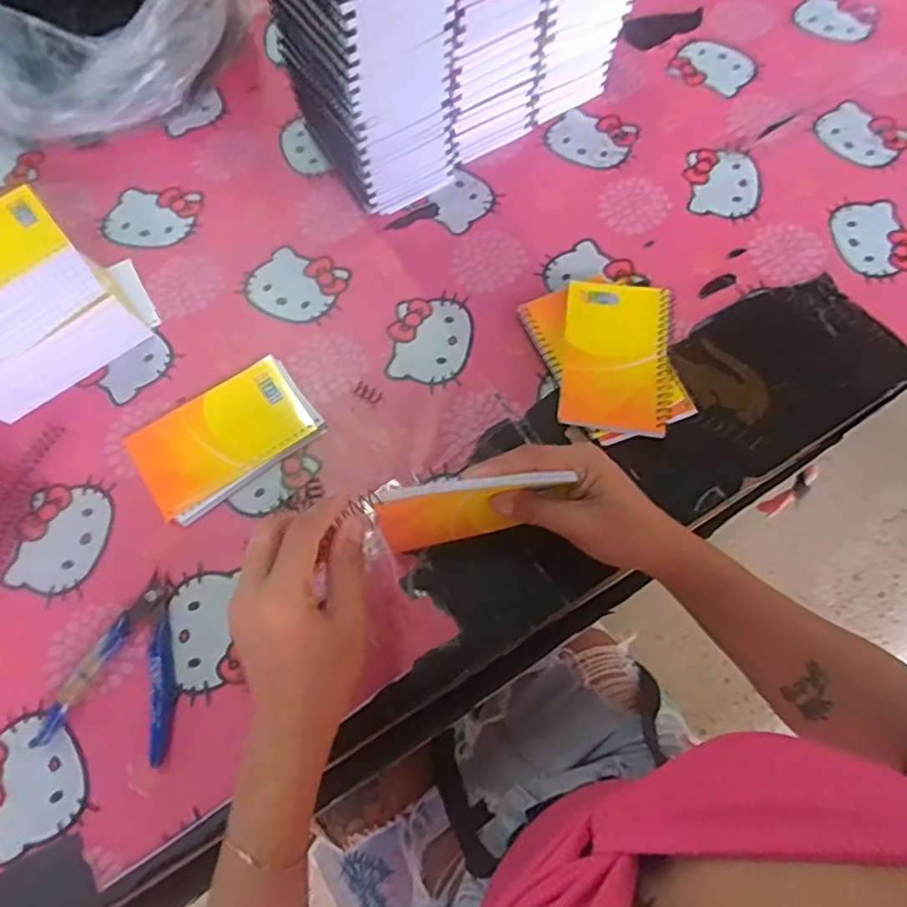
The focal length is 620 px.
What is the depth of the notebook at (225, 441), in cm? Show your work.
Edge pixels: (147, 488), (301, 391)
Actual size ≈ 14.1 cm
Apparent size = √((301 − 147)² + (488 − 391)²) = 182 px
Depth = focal length × actual size ÷ apparent size = 620 × 14.1 ÷ 182 = 48.0 cm
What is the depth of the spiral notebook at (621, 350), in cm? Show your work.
Edge pixels: (617, 283), (617, 433)
Actual size ≈ 11.7 cm
Apparent size = 433 − 283 = 150 px
Depth = focal length × actual size ÷ apparent size = 620 × 11.7 ÷ 150 = 48.4 cm
